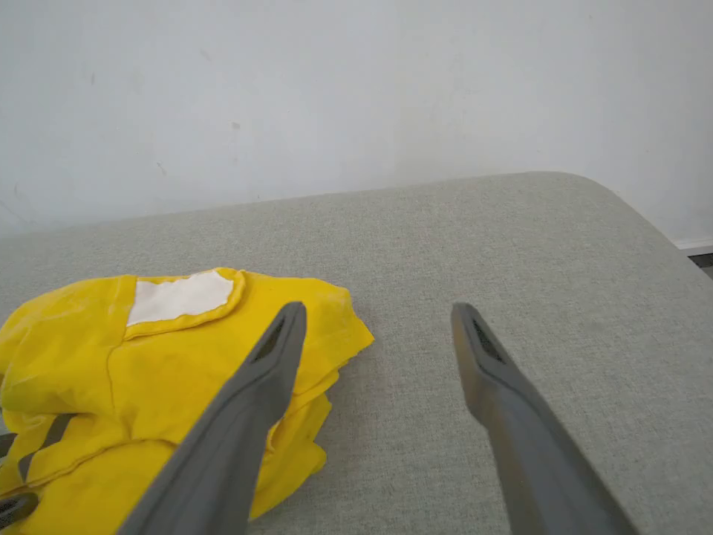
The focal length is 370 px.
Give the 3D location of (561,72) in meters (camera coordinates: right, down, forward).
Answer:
(0.274, -0.261, 0.481)

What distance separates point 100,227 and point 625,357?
51.7 centimetres

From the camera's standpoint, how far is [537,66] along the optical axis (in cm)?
47.6

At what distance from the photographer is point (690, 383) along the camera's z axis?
201mm

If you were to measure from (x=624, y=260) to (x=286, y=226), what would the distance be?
31.2 cm

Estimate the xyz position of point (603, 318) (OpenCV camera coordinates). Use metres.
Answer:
(0.177, 0.036, 0.246)

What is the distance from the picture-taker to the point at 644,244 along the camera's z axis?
0.31 meters

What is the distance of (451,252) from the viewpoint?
317 mm

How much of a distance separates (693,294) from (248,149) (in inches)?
21.14

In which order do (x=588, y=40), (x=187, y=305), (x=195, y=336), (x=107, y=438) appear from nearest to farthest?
(x=107, y=438) < (x=195, y=336) < (x=187, y=305) < (x=588, y=40)

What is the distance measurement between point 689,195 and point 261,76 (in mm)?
719

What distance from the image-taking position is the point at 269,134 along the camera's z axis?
0.53 meters

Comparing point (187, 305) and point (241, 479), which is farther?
point (187, 305)

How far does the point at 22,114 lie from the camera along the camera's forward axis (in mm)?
507

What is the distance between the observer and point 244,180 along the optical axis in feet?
1.89

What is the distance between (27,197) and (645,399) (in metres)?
0.80

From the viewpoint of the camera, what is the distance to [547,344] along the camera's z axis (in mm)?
233

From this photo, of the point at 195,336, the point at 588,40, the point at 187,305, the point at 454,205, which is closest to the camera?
the point at 195,336

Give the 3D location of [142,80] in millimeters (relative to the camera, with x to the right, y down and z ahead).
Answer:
(-267, -234, 486)

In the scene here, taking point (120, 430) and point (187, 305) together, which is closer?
point (120, 430)

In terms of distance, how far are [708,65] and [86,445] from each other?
0.78m

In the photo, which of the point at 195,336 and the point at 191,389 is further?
the point at 195,336

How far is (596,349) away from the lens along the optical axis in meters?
0.23
